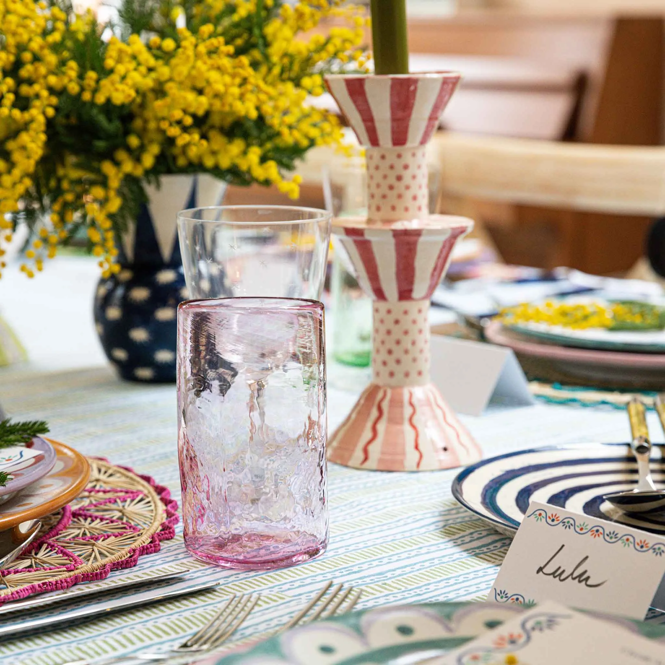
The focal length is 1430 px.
Jaw opening for the clear drinking glass at (253, 430), in centimeters? Return JSON.
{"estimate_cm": 7.6}

how far is it the place card at (477, 374) to the red and white striped candlestick at (399, 277)
(in centimeters) Return JSON.
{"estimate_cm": 17.6}

Can you tell how far the clear drinking glass at (253, 430) is from the camera, in centimeters? Return JSON.
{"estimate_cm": 74.3}

What's the camera depth reading for the silver fork at (326, 605), in centimeters? Return JSON.
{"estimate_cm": 69.7}

What's the real length of the red and white striped candlestick, longest dimension, in centimeters? Return JSON.
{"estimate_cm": 24.8}

What's the distance from my viewpoint to the dark blue vase with cream dots at (149, 283), in centimeters? Return JSON.
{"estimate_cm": 110.9}

What is the real-world size of the clear drinking glass at (253, 430) at its longest, in centimeters? Return JSON.
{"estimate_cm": 14.0}

